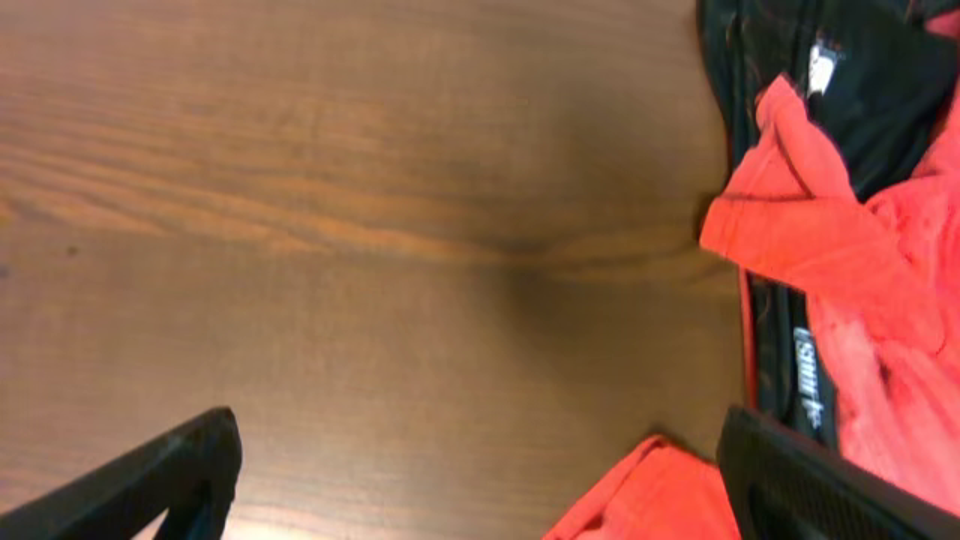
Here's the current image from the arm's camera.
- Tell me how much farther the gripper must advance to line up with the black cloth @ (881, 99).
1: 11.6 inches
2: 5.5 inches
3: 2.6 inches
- 1
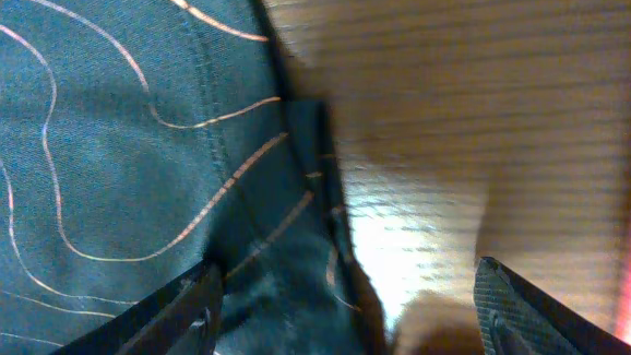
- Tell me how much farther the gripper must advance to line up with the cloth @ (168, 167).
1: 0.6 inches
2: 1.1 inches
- 1
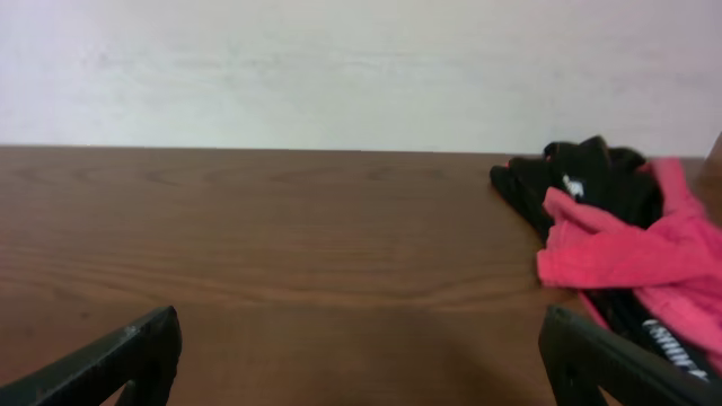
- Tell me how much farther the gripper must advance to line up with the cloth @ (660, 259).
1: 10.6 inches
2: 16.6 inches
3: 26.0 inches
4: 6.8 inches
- 4
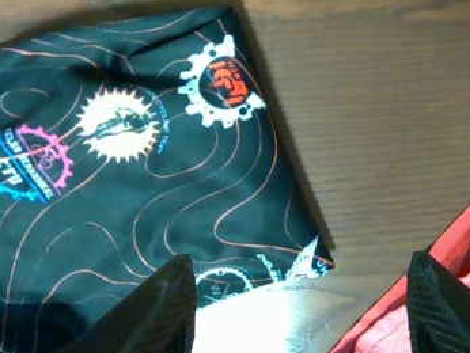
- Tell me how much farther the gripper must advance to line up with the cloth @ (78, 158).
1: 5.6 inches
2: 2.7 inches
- 1
